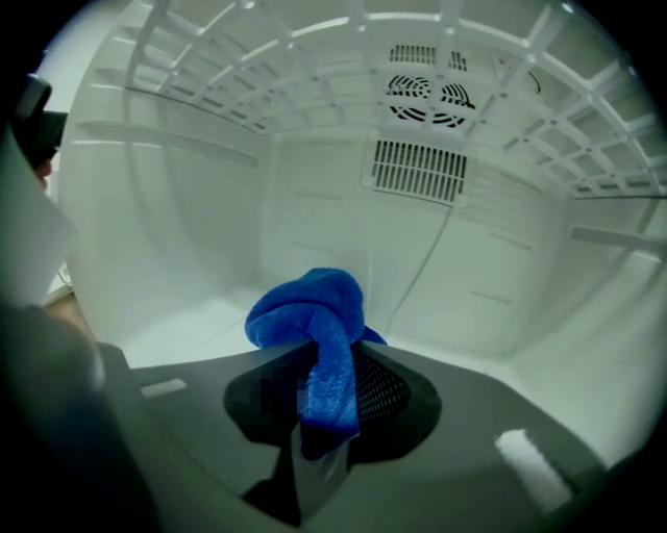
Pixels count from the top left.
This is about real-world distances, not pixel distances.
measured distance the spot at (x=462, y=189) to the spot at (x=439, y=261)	0.073 m
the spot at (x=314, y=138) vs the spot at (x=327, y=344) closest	the spot at (x=327, y=344)
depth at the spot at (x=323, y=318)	0.103 m
